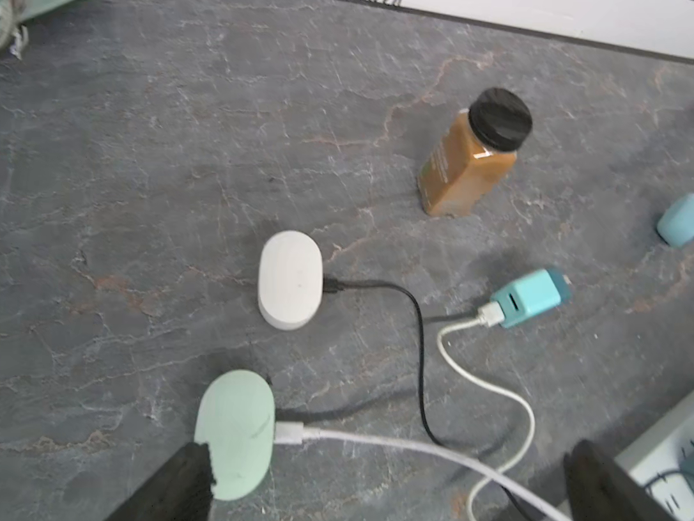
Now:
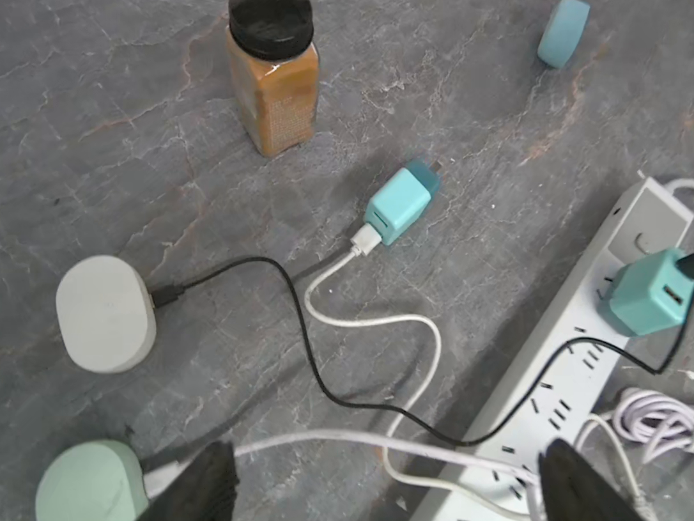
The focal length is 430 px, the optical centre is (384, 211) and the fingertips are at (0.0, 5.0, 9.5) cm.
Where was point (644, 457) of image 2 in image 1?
out of view
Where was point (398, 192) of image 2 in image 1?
[535, 286]
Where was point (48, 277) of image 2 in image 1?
[248, 232]
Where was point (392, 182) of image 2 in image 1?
[531, 277]
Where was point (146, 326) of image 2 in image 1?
[318, 302]
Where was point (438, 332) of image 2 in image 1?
[533, 421]
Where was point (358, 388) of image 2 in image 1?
[451, 438]
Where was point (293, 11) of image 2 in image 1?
[522, 122]
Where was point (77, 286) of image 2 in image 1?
[280, 248]
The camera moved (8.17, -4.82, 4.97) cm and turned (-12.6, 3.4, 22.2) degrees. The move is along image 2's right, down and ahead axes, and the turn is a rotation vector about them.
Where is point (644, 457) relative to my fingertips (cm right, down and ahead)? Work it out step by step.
Same point in image 1: out of view, so can't triangulate
Depth by eye ≈ 26.1 cm
Right of the camera ≈ 15.8 cm
Down from the camera ≈ 14.0 cm
Offset = (right, down, depth) - fingertips = (15.8, 14.0, 26.1) - (0.0, 5.0, 9.5) = (15.8, 9.0, 16.6) cm
Would the fingertips close on that exact spot? no
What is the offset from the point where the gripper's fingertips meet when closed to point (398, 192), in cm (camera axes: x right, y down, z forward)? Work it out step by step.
Same point in image 1: (535, 286)
Lens distortion: small
Corrected for the turn = (535, 286) rotated by (12.6, -3.4, -22.2) degrees = (506, 136)
Disparity in x = 506 - 398 = 108 px
Pixels from centre = 506 - 384 = 122 px
Depth = (focal length * move right - pixels from centre * move ahead) / disparity = (430 * 8.17 - 122 * 4.97) / 108 = (3513.1 - 606.34) / 108 = 2906.76 / 108 = 26.9 cm
Right of the camera = (x - centre x) * depth / focal length = (398 - 384) * 26.9 / 430 = 0.9 cm
Down from the camera = (y - centre y) * depth / focal length = (192 - 211) * 26.9 / 430 = -1.2 cm
Offset = (right, down, depth) - fingertips = (0.9, -1.2, 26.9) - (0.0, 5.0, 9.5) = (0.9, -6.2, 17.4) cm
Would the fingertips close on that exact spot? no
